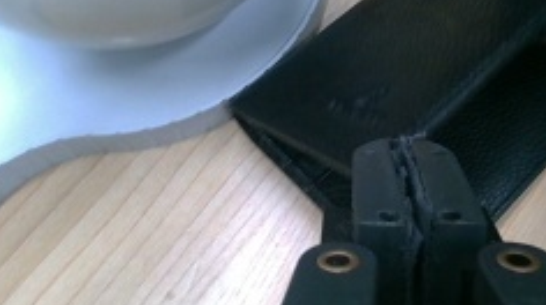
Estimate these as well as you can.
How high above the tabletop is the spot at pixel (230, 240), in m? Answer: 0.000 meters.
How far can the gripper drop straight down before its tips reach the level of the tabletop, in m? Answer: 0.073 meters.
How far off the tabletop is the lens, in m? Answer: 0.181 meters.
